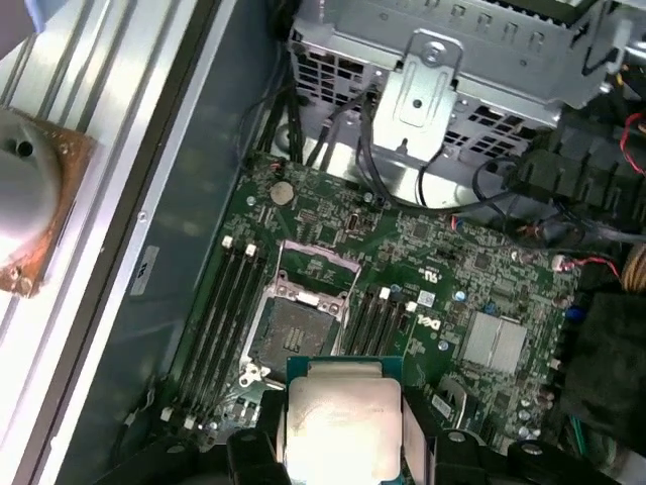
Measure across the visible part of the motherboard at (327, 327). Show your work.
Real size ≈ 30.9 cm
Edge pixels: (199, 284), (551, 404)
Apparent size = √((551 − 199)² + (404 − 284)²) = 372 px
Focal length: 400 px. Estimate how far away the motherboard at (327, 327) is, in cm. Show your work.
Distance = focal length × real size ÷ apparent size = 400 × 30.9 ÷ 372 = 33.2 cm
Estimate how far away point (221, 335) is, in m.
0.334
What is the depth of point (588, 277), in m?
0.329
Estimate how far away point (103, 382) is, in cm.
22.8
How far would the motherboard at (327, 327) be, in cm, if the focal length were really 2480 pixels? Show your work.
Distance = focal length × real size ÷ apparent size = 2480 × 30.9 ÷ 372 = 206.0 cm
